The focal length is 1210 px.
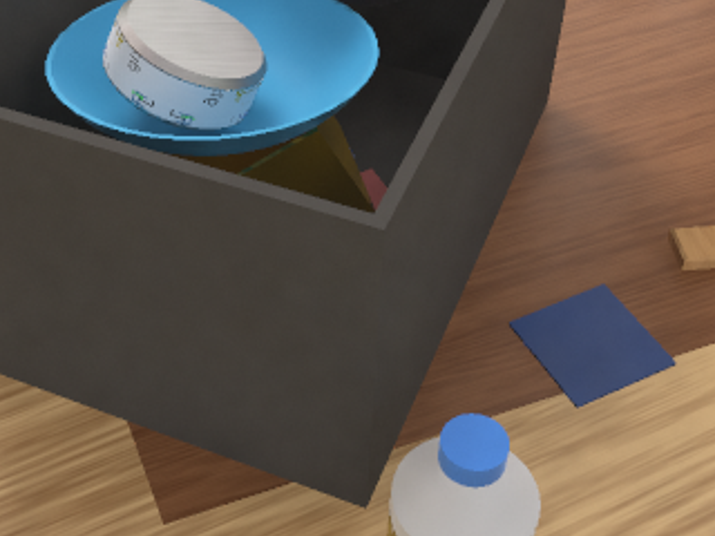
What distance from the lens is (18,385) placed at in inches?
28.36

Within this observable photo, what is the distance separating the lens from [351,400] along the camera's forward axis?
23.81 inches

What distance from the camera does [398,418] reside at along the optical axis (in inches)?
27.07

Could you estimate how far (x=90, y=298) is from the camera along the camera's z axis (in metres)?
0.629

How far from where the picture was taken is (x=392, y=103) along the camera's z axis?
0.904 m

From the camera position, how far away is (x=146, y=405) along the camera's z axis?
684 millimetres

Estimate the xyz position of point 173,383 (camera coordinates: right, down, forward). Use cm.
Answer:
(-10.1, 6.3, 65.7)

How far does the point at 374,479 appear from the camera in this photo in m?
0.668

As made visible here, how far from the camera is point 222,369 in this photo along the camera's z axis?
2.064ft

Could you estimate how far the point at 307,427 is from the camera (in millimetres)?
637
